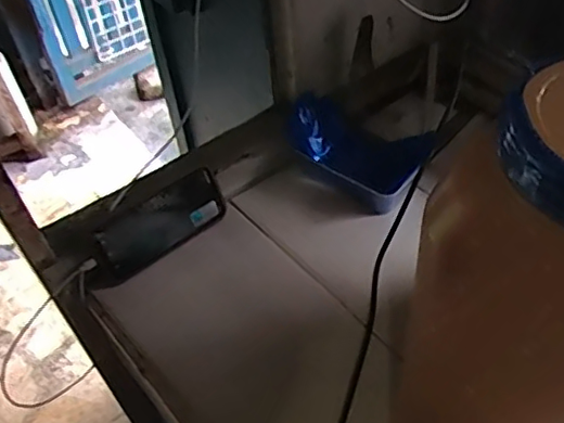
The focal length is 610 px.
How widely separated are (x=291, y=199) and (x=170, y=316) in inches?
8.16

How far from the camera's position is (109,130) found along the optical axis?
2.110m

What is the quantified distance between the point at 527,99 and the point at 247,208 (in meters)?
0.545

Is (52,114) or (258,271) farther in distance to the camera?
(52,114)

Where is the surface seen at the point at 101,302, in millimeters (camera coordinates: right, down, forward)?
(-200, 102, 722)

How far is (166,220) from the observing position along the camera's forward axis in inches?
28.73

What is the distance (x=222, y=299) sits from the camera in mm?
712

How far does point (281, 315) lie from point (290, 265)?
0.067 meters

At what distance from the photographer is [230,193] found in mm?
804

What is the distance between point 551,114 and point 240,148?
557 mm

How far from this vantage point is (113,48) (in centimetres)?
223.2

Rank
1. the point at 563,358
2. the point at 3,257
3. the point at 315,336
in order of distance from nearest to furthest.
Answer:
the point at 563,358
the point at 315,336
the point at 3,257

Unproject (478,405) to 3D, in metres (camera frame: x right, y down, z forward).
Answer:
(0.126, 0.124, 0.378)

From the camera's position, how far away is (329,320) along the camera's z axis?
0.679 meters

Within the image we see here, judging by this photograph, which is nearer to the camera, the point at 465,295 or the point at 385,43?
the point at 465,295

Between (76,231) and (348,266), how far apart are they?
0.307m

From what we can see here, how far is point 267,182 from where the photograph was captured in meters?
0.808

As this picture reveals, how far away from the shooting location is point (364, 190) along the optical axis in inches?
30.02

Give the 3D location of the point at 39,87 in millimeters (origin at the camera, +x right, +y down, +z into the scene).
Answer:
(-830, -433, 2241)

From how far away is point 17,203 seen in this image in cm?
63.7

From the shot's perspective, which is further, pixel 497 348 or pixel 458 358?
pixel 458 358

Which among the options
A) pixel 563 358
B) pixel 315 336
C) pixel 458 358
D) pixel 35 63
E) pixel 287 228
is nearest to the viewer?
pixel 563 358

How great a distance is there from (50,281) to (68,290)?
2.1 cm
